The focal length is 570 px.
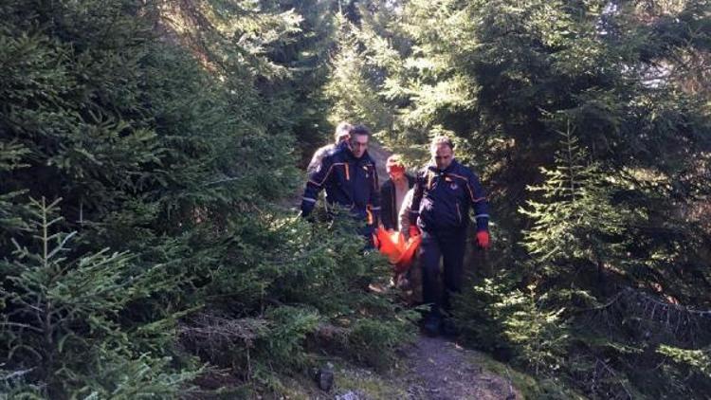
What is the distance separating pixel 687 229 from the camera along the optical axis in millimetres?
6938

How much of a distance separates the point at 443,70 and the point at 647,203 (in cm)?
340

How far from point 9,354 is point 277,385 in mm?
2038

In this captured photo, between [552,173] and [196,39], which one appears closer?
[552,173]

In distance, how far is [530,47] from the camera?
721 cm

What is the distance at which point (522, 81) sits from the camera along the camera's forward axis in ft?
24.8

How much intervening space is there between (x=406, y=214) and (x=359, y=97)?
6131mm

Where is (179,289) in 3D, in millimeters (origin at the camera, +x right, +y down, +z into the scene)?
(-1140, 581, 3664)

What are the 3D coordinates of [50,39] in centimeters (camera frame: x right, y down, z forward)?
(-204, -107, 378)

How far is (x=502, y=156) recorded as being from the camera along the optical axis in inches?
329

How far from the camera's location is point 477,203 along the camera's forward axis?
23.0 feet

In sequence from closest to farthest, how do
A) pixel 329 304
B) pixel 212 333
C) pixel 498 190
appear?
pixel 212 333 → pixel 329 304 → pixel 498 190

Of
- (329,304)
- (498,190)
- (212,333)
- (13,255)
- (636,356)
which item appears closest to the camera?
(13,255)

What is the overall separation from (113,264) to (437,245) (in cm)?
476

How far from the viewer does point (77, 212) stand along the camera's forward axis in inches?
144

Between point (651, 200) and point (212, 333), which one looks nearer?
point (212, 333)

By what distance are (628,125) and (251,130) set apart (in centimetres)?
454

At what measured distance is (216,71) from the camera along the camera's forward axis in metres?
8.59

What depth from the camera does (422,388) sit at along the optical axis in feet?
18.2

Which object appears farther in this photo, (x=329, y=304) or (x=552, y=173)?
(x=552, y=173)

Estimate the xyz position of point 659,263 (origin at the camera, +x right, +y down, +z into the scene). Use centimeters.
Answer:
(375, 78, 698)

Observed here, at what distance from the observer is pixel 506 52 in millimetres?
7297

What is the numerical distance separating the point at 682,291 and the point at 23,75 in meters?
7.31
